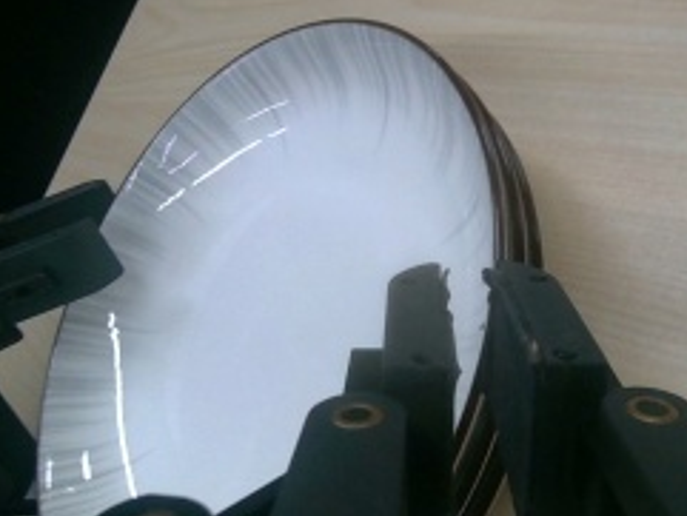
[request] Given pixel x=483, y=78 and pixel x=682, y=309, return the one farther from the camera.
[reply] Pixel x=483, y=78 is farther.
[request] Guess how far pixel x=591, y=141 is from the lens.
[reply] Pixel x=591, y=141 sits about 16.6 cm away.
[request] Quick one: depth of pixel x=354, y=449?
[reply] Estimated at 6.4 cm.
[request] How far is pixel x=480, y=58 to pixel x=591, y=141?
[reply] About 5.7 cm.
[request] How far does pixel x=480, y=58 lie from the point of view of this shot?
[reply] I'd say 20.6 cm.
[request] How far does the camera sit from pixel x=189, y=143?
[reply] Pixel x=189, y=143 sits about 23.7 cm away.
